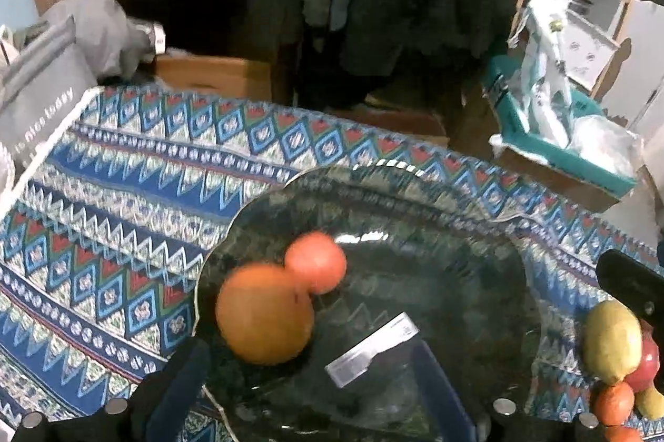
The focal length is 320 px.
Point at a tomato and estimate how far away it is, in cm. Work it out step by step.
Location: (316, 263)
Opposite edges: (294, 240), (339, 282)
Size in pixels = √((339 − 294)² + (282 − 240)²) = 62 px
Real size ≈ 4.4 cm
Distance = focal length × real size ÷ size in pixels = 320 × 4.4 ÷ 62 = 22.7 cm
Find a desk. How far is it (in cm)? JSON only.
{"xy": [99, 224], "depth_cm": 26.8}
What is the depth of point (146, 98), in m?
0.330
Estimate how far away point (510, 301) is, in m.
0.218
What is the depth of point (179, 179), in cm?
29.6
